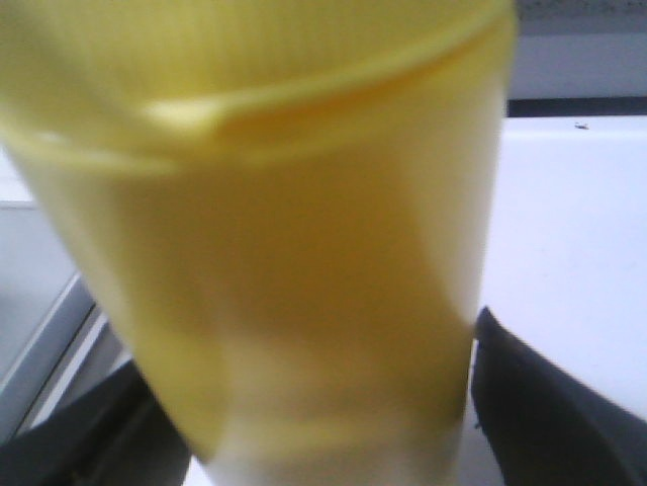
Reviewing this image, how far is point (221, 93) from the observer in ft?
0.668

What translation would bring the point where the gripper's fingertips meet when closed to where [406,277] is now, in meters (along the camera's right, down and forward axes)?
(0.024, -0.017, 0.039)

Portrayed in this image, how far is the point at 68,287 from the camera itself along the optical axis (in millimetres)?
188

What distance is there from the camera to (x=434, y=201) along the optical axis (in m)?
0.216

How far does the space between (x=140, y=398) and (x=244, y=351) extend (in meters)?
0.020

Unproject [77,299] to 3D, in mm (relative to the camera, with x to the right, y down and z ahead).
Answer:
(-92, 26, 190)

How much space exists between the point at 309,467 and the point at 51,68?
0.190 metres

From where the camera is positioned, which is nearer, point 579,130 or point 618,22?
point 618,22

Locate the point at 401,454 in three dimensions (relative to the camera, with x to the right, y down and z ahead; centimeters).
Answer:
(1.7, 4.7, 10.7)

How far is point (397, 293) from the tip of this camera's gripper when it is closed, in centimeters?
2.6

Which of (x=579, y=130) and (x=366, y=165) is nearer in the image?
(x=366, y=165)

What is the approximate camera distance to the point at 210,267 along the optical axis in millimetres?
98

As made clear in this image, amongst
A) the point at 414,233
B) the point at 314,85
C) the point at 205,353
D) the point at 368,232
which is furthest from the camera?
the point at 314,85

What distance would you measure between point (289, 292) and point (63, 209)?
3.64 inches

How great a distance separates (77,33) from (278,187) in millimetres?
145

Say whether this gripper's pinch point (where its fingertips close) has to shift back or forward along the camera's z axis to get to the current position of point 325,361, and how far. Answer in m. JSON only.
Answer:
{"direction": "back", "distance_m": 0.022}

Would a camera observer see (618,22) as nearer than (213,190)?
No

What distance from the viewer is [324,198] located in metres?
0.117

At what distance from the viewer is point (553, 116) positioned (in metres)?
0.290

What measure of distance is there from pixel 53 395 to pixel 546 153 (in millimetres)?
252

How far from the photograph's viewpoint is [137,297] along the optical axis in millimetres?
104

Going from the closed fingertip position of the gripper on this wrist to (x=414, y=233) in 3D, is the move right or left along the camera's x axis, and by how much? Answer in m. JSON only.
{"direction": "right", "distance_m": 0.032}

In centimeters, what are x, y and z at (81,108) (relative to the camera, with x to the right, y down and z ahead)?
(-9.0, -4.6, 19.0)

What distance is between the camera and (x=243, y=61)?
209 mm

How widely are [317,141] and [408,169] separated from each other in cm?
5.8

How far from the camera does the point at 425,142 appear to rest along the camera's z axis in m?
0.233

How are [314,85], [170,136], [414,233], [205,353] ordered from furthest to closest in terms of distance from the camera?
1. [314,85]
2. [414,233]
3. [170,136]
4. [205,353]
